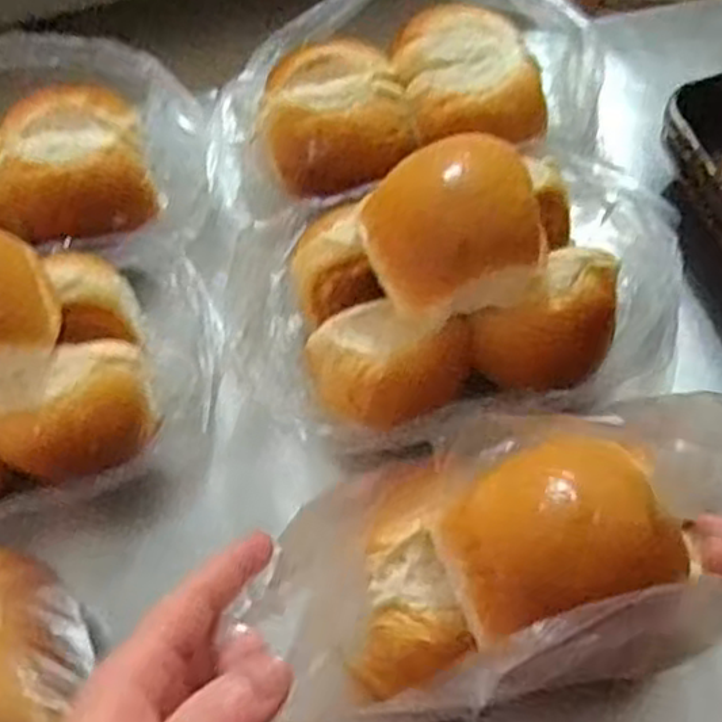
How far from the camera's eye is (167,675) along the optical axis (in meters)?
0.313

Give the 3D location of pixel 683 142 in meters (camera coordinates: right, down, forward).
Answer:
(0.257, -0.173, 0.747)

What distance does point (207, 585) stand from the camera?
0.331 metres

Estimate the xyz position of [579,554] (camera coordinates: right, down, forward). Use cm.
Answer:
(11.4, 10.1, 48.3)

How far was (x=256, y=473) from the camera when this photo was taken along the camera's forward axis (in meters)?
0.760

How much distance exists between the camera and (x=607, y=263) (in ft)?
2.160

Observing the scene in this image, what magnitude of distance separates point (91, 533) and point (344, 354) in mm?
249

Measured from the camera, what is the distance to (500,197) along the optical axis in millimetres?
610

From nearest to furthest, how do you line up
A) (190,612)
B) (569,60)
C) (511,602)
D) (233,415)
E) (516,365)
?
(190,612) < (511,602) < (516,365) < (233,415) < (569,60)

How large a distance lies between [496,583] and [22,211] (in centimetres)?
48.9

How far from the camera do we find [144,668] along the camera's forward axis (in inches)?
11.98

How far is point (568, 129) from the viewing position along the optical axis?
0.826 meters

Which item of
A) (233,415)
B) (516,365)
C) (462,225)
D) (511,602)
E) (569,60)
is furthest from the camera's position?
(569,60)

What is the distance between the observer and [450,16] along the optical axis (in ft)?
2.568

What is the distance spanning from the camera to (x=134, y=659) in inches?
11.95

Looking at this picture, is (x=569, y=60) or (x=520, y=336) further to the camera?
(x=569, y=60)

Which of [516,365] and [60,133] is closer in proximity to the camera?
[516,365]

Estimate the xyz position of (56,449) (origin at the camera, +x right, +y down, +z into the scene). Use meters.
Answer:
(-0.218, 0.063, 0.657)

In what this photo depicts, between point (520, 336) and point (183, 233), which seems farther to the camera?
point (183, 233)

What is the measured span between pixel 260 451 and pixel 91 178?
0.261 m

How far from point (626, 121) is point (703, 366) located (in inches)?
12.80

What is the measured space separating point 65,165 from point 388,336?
1.000 feet

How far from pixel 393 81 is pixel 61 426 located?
0.383 metres
